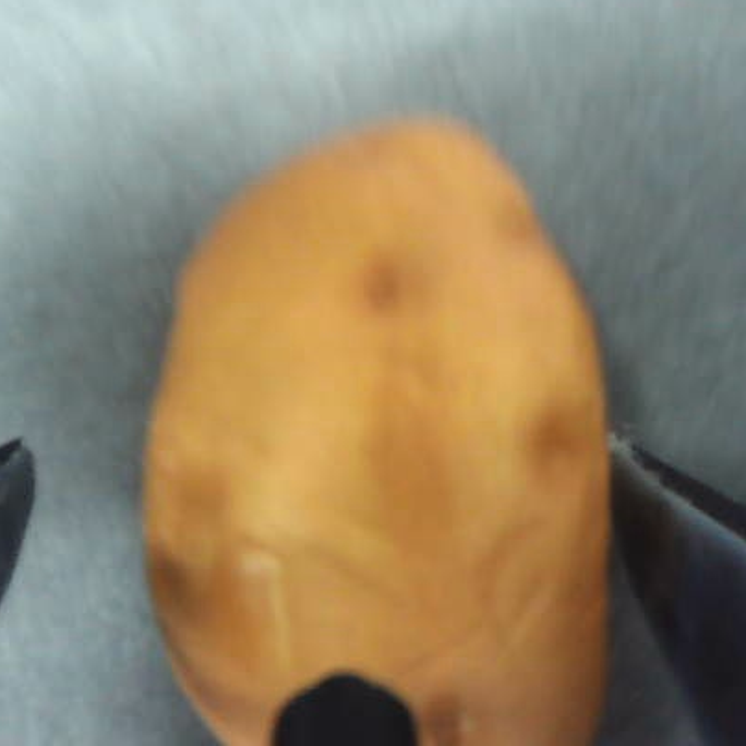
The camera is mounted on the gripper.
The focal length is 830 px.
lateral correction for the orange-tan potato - right by 0.5 cm
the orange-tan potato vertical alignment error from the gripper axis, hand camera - up by 2.4 cm
